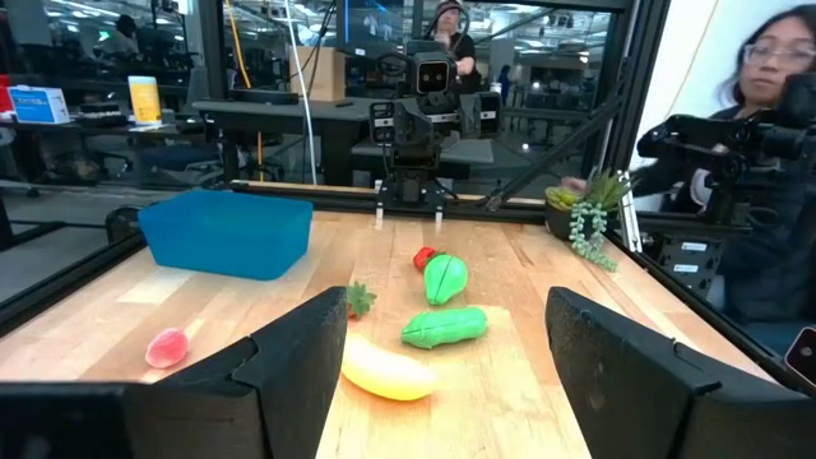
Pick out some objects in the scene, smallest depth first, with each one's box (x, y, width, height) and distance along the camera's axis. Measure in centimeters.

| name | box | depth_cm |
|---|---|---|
| yellow toy banana | [342, 335, 95, 65] | 31.9 |
| green toy pepper | [402, 307, 85, 42] | 38.5 |
| green toy pepper | [423, 254, 45, 52] | 46.3 |
| blue plastic bin | [138, 191, 176, 89] | 47.5 |
| red toy strawberry | [413, 247, 24, 26] | 54.2 |
| potted succulent plant | [546, 171, 88, 101] | 64.9 |
| brown cardboard box | [289, 46, 57, 56] | 124.4 |
| blue white box | [9, 85, 62, 39] | 174.0 |
| yellow white canister | [129, 76, 33, 49] | 186.3 |

